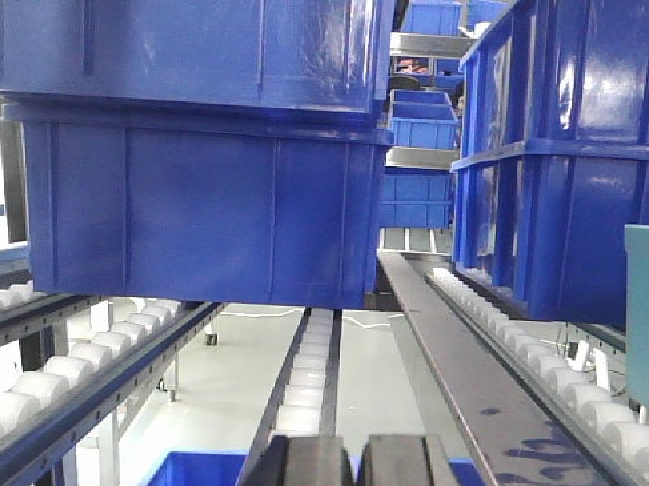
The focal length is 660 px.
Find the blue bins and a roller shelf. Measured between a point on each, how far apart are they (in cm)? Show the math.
Blue bins: pixel (200, 227), depth ≈ 61.1 cm
Roller shelf: pixel (53, 374), depth ≈ 43.3 cm
Difference across the image ≈ 12.7 cm
Depth difference = 61.1 - 43.3 = 17.8 cm
Total distance = sqrt(difference across the image^2 + depth difference^2) = sqrt(12.7^2 + 17.8^2) = 21.9 cm
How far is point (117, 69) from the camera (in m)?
0.54
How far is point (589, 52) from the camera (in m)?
0.60
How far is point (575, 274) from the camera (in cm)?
63.2
